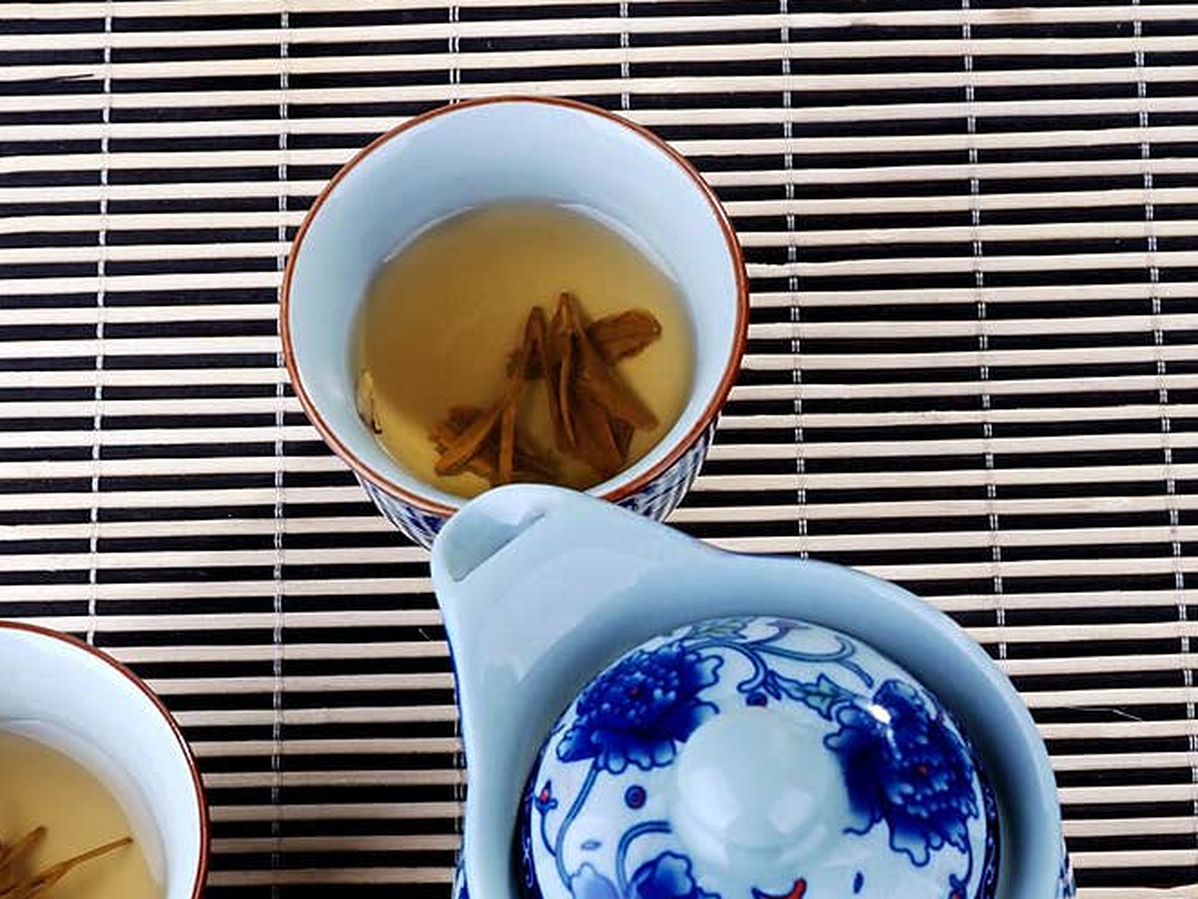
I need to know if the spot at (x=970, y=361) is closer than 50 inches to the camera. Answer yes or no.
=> Yes.
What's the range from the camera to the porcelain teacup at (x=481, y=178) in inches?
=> About 23.1 inches.
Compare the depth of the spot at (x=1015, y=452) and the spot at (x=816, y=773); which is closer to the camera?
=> The spot at (x=816, y=773).
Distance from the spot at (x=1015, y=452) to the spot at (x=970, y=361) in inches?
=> About 0.7 inches.
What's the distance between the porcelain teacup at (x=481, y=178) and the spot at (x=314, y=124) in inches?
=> About 2.7 inches.
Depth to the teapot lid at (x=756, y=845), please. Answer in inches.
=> About 17.6 inches.
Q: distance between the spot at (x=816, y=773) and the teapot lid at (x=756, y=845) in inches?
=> About 0.5 inches.
